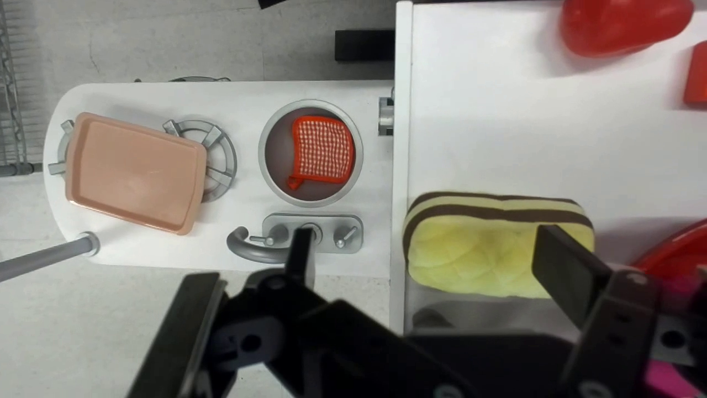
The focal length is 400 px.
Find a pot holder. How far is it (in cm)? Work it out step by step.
Location: (323, 148)
Edge pixels: (320, 181), (325, 117)
Size in pixels = sqrt((325 - 320)^2 + (181 - 117)^2) = 64 px
Actual size ≈ 10.3 cm
Distance = focal length * actual size / size in pixels = 400 * 10.3 / 64 = 64.4 cm
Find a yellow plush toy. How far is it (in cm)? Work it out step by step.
Location: (486, 245)
Edge pixels: (495, 296), (502, 195)
Size in pixels = sqrt((502 - 495)^2 + (296 - 195)^2) = 101 px
Actual size ≈ 5.0 cm
Distance = focal length * actual size / size in pixels = 400 * 5.0 / 101 = 19.8 cm
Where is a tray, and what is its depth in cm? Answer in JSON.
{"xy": [135, 172], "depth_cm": 62.5}
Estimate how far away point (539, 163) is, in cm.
22.8
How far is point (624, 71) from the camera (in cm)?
21.5
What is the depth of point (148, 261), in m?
0.677
